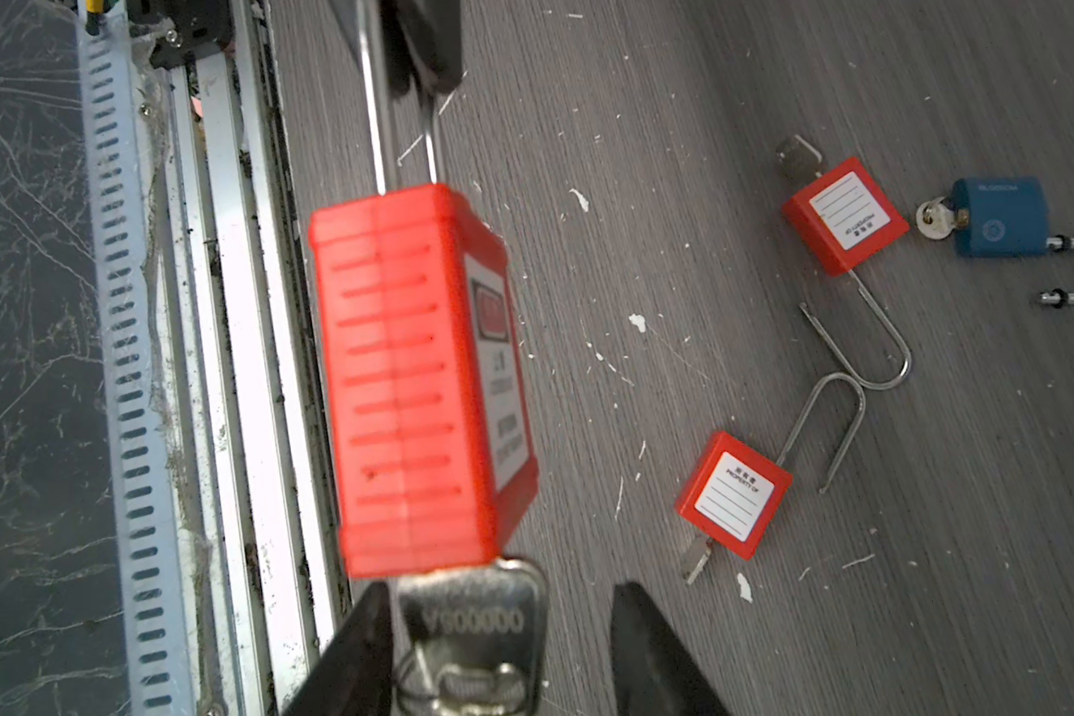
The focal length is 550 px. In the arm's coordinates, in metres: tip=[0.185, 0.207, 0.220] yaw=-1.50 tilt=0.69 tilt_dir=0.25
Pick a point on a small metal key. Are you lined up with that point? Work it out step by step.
Small metal key: pixel (501, 631)
Going straight down, the gripper lands at: (500, 606)
Gap right in the picture ≈ 0.003 m
Gap up in the picture ≈ 0.002 m
Picture right, in the arm's axes = (cos(yaw), sin(yaw)) = (cos(-1.50), sin(-1.50)) = (0.071, -0.997)
Picture up, in the arm's axes = (-sin(yaw), cos(yaw)) = (0.997, 0.071)
Move = gap right × picture right + gap up × picture up = 0.003 × (0.071, -0.997) + 0.002 × (0.997, 0.071) = (0.002, -0.003) m
Target = tip + move = (0.185, 0.207) + (0.002, -0.003) = (0.187, 0.204) m
Distance to move = √(0.002² + (-0.003)²) = 0.004 m
Lined up (within 0.02 m)? 0.004 < 0.02, so yes
